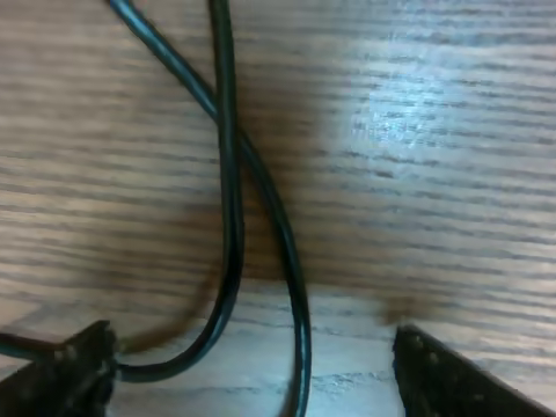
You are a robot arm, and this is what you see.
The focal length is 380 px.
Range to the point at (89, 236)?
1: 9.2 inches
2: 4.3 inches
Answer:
2
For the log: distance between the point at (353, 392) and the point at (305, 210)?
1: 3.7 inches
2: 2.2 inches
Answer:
2
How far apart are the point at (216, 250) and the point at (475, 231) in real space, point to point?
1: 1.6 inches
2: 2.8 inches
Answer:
2
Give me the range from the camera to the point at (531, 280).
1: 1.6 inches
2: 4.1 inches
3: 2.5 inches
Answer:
2
